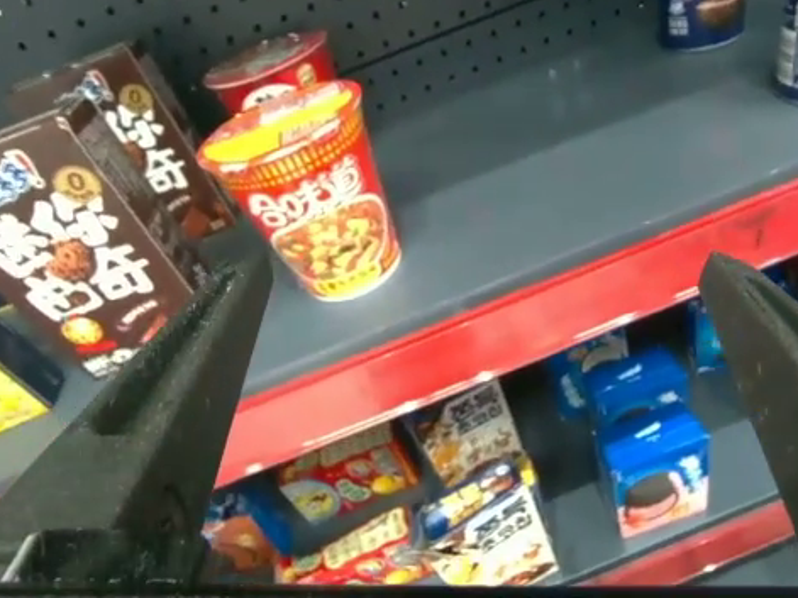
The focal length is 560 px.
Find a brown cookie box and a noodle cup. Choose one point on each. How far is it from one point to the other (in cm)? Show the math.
Brown cookie box: at (33, 199), depth: about 27.1 cm
Noodle cup: at (285, 155), depth: about 26.0 cm
Difference across the image: about 12.8 cm
Depth difference = 27.1 - 26.0 = 1.1 cm
Straight-line distance = sqrt(difference across the image^2 + depth difference^2) = sqrt(12.8^2 + 1.1^2) = 12.8 cm
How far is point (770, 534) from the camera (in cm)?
57.7
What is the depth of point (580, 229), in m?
0.328
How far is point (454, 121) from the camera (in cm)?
48.3
